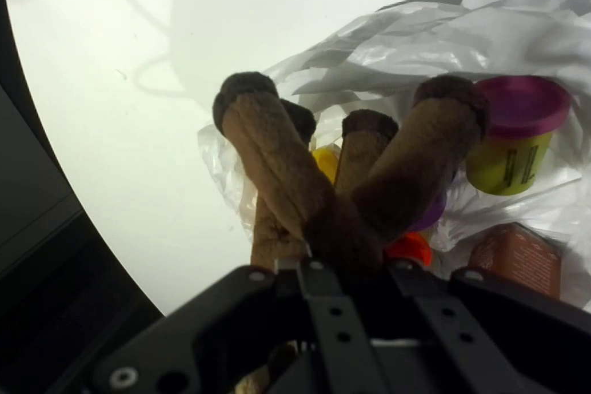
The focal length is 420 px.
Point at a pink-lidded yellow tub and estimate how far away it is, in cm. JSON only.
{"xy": [512, 148], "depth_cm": 22.2}
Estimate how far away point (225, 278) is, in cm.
12.0
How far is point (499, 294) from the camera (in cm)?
11.1
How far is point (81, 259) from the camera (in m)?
2.03
